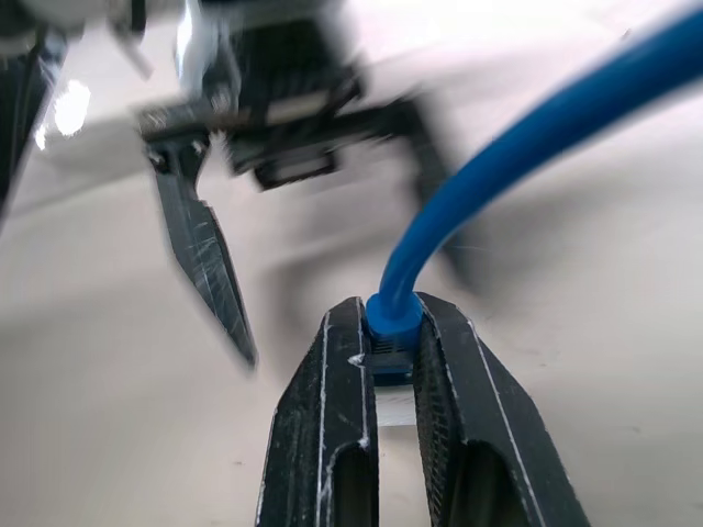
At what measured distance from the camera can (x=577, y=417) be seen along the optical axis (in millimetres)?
129

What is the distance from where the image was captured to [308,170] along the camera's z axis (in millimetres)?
168

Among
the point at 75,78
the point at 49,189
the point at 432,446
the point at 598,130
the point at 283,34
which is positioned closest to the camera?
the point at 598,130

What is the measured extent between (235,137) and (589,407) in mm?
143

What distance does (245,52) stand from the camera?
12.6 cm

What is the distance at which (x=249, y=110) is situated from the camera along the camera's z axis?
0.13m

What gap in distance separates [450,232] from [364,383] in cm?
2.6

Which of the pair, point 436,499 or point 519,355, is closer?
point 436,499

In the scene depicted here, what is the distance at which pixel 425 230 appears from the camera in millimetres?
64

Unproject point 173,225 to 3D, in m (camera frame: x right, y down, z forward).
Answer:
(-0.053, -0.012, 0.133)

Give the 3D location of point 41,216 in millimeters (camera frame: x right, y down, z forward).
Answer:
(-172, -26, 243)

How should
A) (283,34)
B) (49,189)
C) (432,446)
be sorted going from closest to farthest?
1. (432,446)
2. (283,34)
3. (49,189)

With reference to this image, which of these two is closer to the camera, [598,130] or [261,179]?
[598,130]

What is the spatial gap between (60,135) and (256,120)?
244 mm

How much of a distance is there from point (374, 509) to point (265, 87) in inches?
4.57

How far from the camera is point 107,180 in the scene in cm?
25.7

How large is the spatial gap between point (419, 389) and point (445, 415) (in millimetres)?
21

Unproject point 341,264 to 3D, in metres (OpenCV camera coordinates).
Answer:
(-0.002, 0.000, 0.179)

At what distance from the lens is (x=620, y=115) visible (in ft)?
0.15

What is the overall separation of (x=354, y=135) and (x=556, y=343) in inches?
3.97

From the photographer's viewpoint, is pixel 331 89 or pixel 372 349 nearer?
pixel 372 349

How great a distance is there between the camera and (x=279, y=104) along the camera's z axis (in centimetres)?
13.5

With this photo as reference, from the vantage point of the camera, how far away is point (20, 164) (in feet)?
0.93
